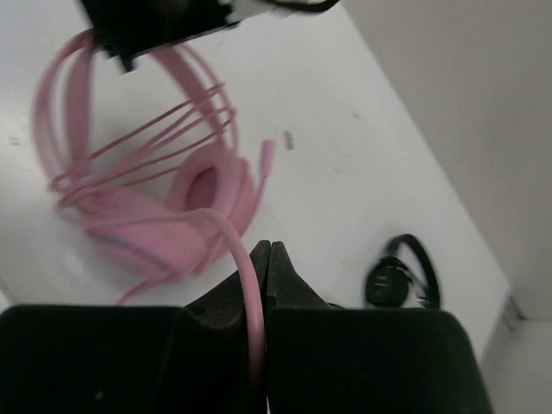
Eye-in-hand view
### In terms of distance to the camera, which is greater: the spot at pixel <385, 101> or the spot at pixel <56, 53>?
spot at pixel <385, 101>

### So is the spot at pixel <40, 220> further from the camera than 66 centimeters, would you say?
No.

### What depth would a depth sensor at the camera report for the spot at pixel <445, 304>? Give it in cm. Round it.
63

